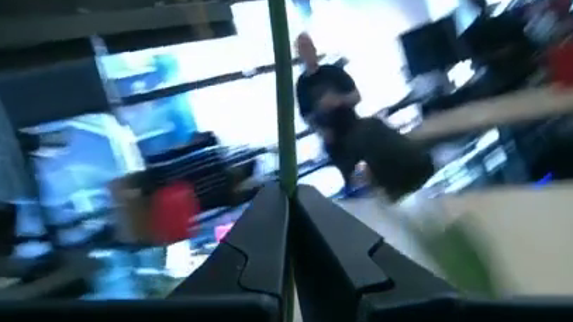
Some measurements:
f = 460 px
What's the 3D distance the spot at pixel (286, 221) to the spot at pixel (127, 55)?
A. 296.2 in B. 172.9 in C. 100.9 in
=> B
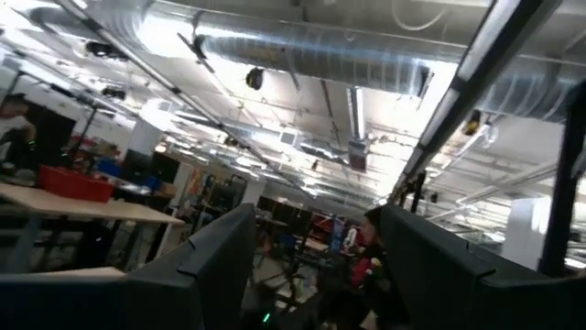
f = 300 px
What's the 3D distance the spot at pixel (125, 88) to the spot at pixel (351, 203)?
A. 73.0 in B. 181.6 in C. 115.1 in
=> B
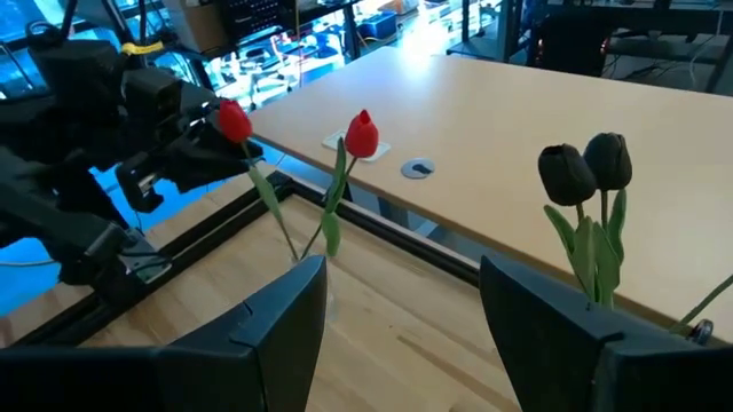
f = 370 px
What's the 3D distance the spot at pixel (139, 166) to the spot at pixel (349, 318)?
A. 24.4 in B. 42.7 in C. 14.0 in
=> C
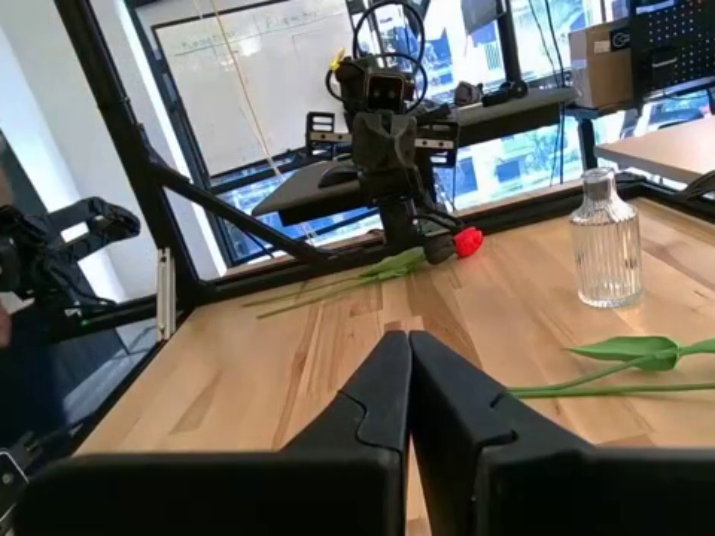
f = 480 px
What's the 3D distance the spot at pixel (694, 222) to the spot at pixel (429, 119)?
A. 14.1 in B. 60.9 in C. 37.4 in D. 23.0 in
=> A
